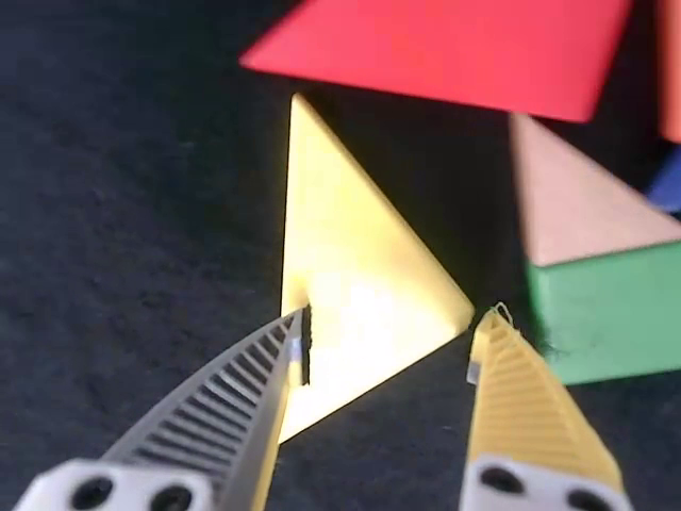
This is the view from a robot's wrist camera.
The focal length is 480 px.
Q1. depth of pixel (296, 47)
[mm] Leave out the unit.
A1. 103

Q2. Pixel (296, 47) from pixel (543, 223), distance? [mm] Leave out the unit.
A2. 66

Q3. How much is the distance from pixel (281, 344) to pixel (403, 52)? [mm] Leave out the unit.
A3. 69

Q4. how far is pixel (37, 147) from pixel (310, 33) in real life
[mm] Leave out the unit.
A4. 76

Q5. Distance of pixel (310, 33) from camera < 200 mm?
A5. yes

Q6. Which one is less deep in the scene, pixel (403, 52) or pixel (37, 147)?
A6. pixel (403, 52)

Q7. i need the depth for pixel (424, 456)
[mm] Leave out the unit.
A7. 158

